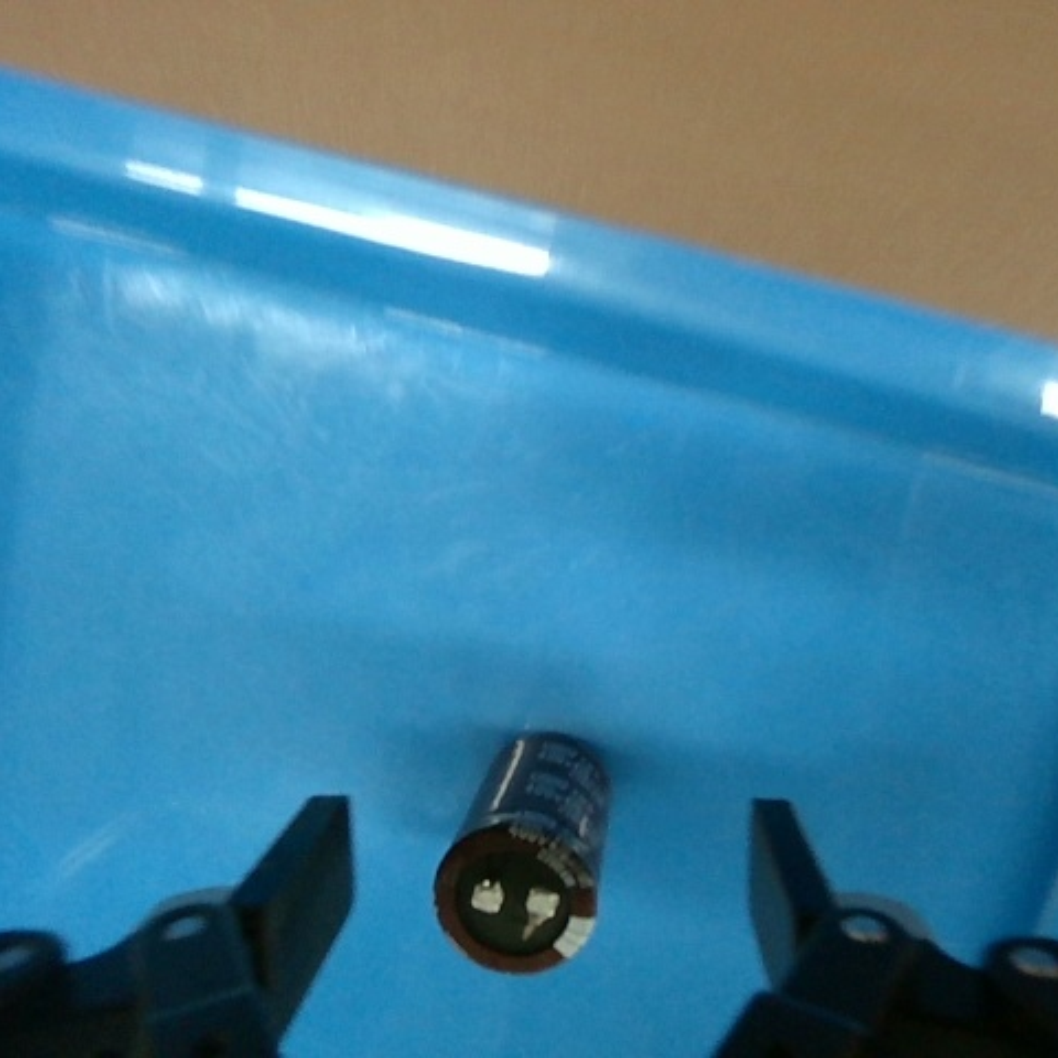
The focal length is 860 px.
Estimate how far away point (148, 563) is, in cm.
19.7
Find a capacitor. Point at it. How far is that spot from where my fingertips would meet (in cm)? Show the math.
Where the fingertips would meet: at (548, 861), depth ≈ 16.4 cm
Capacitor: at (519, 871), depth ≈ 15.3 cm
Forward = object depth - fingertip depth = 15.3 - 16.4 = -1.1 cm
Right of the fingertips ≈ -0.5 cm
Down from the fingertips ≈ -0.2 cm
Distance = √(forward² + right² + down²) = √((-1.1)² + (-0.5)² + (-0.2)²) = 1.2 cm
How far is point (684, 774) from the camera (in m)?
0.198
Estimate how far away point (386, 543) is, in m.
0.193
